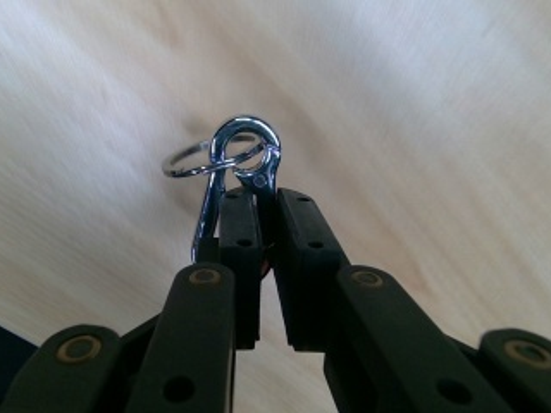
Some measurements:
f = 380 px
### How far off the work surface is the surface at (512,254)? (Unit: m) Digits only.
0.000

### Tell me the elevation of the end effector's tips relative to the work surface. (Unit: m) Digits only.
0.033

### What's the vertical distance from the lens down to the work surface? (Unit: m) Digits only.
0.134

